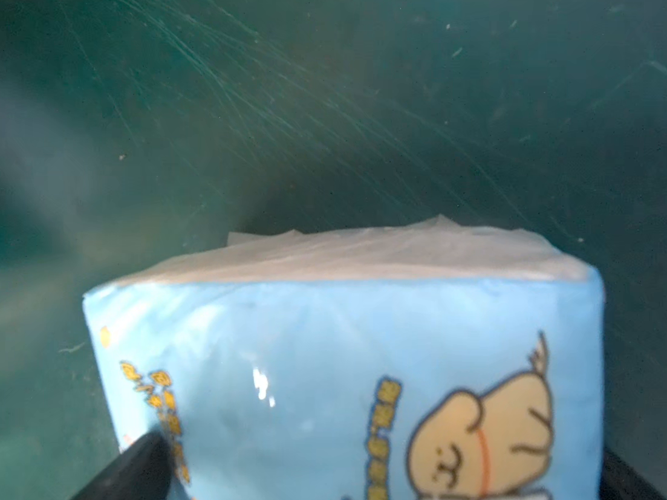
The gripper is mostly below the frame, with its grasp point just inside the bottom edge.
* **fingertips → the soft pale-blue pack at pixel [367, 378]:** 4 centimetres.
